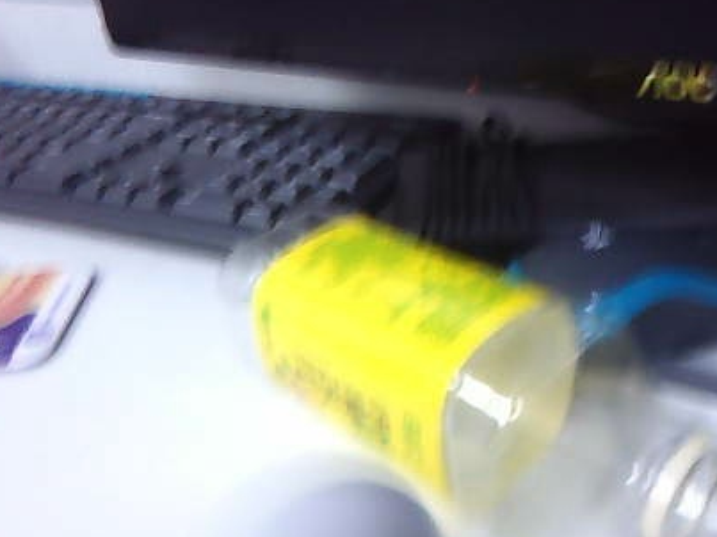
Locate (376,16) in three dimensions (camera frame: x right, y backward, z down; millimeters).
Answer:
(7, -300, -93)

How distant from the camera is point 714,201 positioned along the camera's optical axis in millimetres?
303

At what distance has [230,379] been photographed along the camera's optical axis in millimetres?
306

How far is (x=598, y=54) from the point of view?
25.6 cm

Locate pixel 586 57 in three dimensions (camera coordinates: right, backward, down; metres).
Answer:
(0.074, -0.259, -0.069)

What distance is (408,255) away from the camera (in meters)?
0.249

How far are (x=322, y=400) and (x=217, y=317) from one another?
108 mm

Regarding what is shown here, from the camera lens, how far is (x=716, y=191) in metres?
0.305

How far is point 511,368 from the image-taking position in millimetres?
200

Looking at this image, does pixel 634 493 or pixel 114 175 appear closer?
pixel 634 493

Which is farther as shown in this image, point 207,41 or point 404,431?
point 207,41

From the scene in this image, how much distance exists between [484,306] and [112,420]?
0.498 feet

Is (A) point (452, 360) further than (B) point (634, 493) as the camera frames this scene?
Yes

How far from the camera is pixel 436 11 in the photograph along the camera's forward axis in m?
0.283

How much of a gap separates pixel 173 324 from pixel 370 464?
4.95 inches

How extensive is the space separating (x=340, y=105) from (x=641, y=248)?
0.242 meters

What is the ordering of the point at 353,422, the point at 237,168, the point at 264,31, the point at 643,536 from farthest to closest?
the point at 237,168 → the point at 264,31 → the point at 353,422 → the point at 643,536

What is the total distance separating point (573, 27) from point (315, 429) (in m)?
0.157

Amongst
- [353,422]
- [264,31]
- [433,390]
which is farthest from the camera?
[264,31]

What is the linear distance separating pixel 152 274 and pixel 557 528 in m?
0.230

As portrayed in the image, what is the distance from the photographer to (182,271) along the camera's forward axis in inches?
14.99

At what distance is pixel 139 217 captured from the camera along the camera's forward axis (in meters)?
0.381

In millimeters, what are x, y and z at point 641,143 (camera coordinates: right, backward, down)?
(120, -334, -53)
